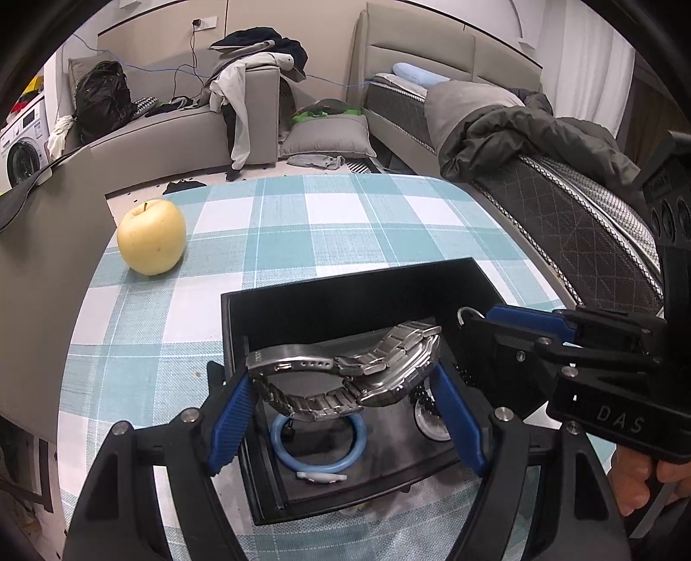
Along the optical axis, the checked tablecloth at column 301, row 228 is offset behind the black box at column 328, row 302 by 129 millimeters.
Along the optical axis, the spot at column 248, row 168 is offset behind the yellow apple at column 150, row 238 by 948 millimeters.
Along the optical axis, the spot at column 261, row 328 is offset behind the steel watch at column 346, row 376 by 66 millimeters.
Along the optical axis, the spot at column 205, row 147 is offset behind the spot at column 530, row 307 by 682 millimeters.
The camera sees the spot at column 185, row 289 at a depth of 221 millimeters.
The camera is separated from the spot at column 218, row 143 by 946 millimeters.
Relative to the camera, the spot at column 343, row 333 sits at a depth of 202 millimeters.
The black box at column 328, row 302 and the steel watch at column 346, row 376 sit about 74 millimeters from each other.
